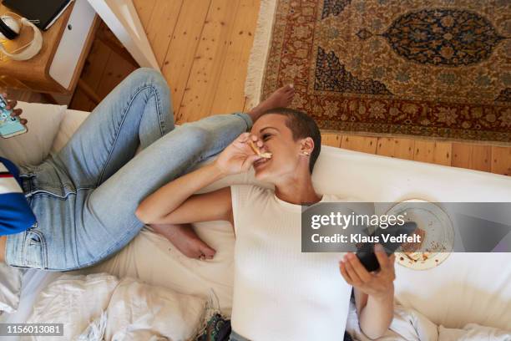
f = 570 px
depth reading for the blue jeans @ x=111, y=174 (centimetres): 179
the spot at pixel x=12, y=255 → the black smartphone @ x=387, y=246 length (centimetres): 101
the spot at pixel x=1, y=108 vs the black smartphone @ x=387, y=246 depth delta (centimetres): 24
